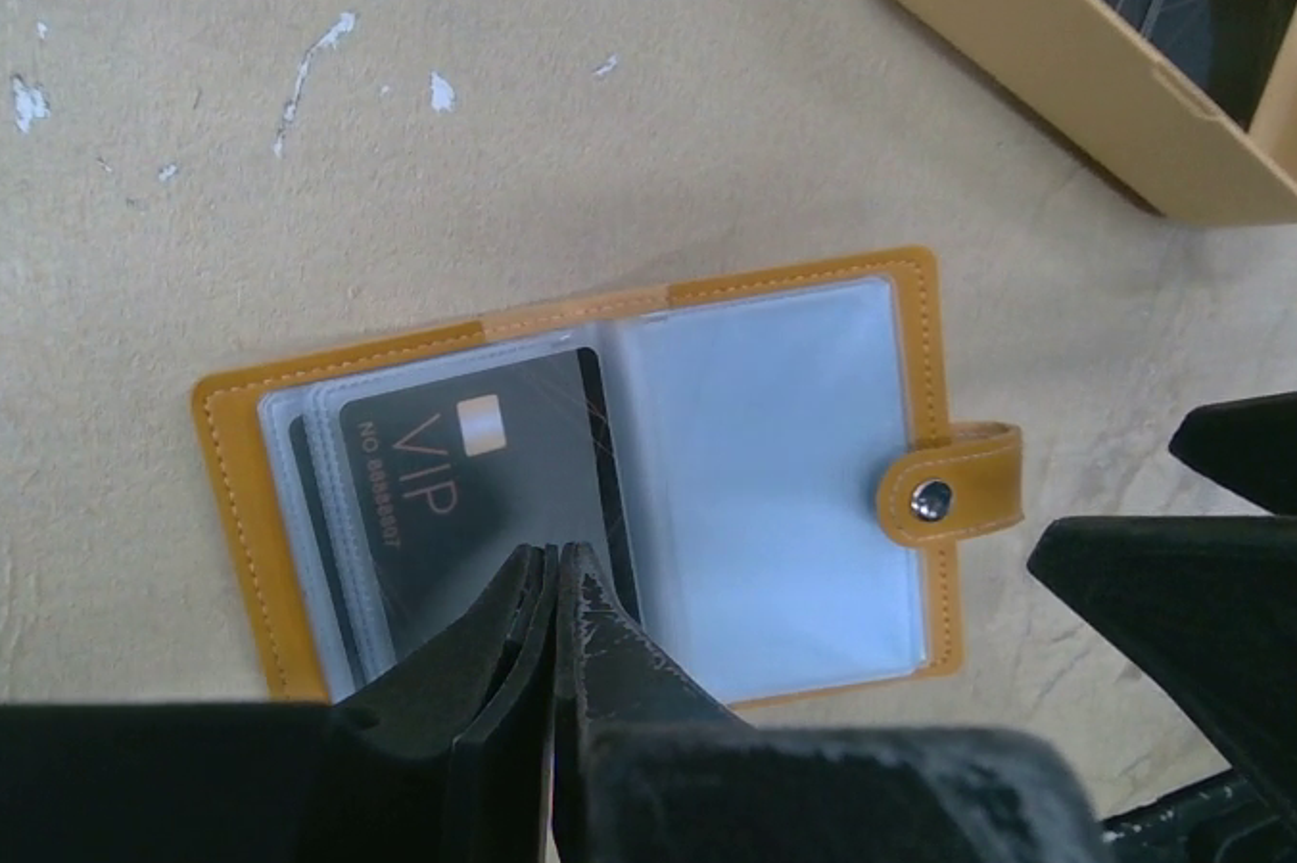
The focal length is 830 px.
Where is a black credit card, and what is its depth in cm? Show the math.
Pixel: (478, 449)
Endpoints: (364, 528), (614, 477)
Apparent size = √((614 - 364)² + (528 - 477)²) = 255 px
Actual size ≈ 5.2 cm
Distance = focal length · actual size / apparent size = 830 · 5.2 / 255 = 16.9 cm
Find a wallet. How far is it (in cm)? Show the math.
Pixel: (699, 424)
Endpoints: (234, 564), (1020, 447)
Apparent size = √((1020 - 234)² + (564 - 447)²) = 795 px
Actual size ≈ 16.5 cm
Distance = focal length · actual size / apparent size = 830 · 16.5 / 795 = 17.2 cm
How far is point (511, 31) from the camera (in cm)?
16.8
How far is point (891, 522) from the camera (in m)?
0.174
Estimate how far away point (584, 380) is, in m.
0.169
